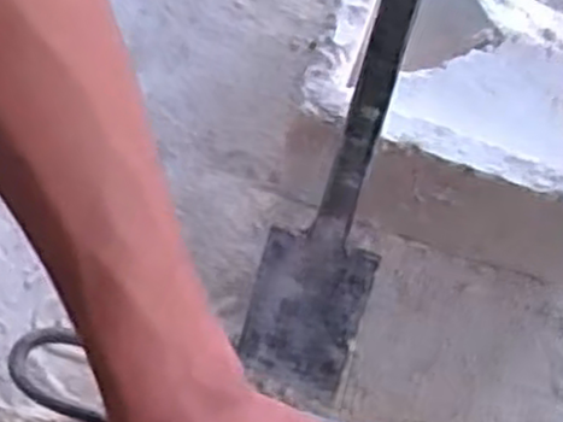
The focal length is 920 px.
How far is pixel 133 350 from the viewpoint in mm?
337

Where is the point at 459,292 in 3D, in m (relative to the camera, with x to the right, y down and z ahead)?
(0.111, 0.050, 0.568)

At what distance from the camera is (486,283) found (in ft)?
1.865

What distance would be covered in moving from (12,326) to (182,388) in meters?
0.232

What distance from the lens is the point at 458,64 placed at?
53.2 cm

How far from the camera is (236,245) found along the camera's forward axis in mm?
572

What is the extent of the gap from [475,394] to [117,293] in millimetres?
291

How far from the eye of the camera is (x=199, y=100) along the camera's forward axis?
1.977 feet

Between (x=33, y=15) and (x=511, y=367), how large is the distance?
0.375 metres

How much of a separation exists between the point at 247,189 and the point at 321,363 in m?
0.121

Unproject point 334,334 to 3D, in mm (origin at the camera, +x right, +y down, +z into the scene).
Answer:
(30, 69, 520)

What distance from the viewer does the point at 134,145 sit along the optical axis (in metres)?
0.322

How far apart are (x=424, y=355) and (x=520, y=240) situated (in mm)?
90

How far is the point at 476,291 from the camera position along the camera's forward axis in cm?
56.8

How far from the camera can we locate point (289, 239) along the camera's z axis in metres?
0.510

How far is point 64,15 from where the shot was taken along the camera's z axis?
11.62 inches

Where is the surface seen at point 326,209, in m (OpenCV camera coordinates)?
(0.024, -0.001, 0.500)

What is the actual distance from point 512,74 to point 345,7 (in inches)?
4.32
